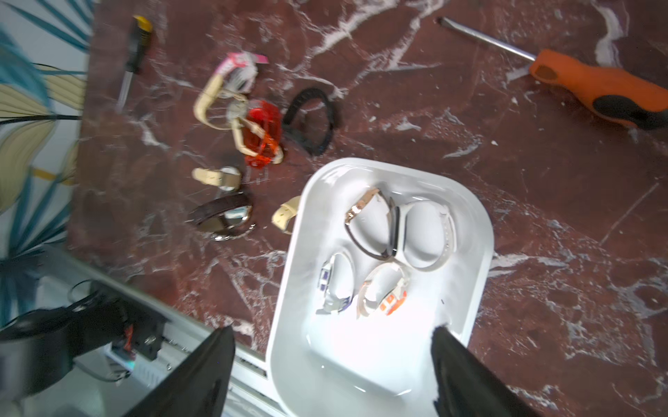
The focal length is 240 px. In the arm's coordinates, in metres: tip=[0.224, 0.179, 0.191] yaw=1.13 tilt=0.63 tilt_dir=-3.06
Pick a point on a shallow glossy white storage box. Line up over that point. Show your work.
Shallow glossy white storage box: pixel (346, 367)
Where the gripper would land: (382, 266)
Offset right in the picture: about -0.045 m
Offset up in the picture: about -0.114 m
Picture right, in the arm's axes = (cos(yaw), sin(yaw)) = (cos(1.13), sin(1.13)) = (0.427, 0.904)
Picture up, in the arm's axes = (-sin(yaw), cos(yaw)) = (-0.904, 0.427)
Move = offset right * picture right + offset up * picture up = -0.045 * (0.427, 0.904) + (-0.114) * (-0.904, 0.427) = (0.084, -0.089) m
Target = tip + move = (0.224, 0.179) + (0.084, -0.089) = (0.308, 0.090) m
Length of the move = sqrt(0.084^2 + (-0.089)^2) = 0.122 m
Already lined up (within 0.02 m)? 0.122 >= 0.02, so no
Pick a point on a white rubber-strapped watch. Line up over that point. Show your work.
White rubber-strapped watch: pixel (444, 212)
Where the gripper would land: (382, 266)
Offset right in the picture: about 0.060 m
Offset up in the picture: about 0.055 m
Picture right, in the arm's axes = (cos(yaw), sin(yaw)) = (cos(1.13), sin(1.13)) = (0.427, 0.904)
Picture up, in the arm's axes = (-sin(yaw), cos(yaw)) = (-0.904, 0.427)
Move = offset right * picture right + offset up * picture up = 0.060 * (0.427, 0.904) + 0.055 * (-0.904, 0.427) = (-0.024, 0.078) m
Target = tip + move = (0.224, 0.179) + (-0.024, 0.078) = (0.200, 0.257) m
Length of the move = sqrt((-0.024)^2 + 0.078^2) = 0.082 m
Already lined up (within 0.02 m)? 0.082 >= 0.02, so no
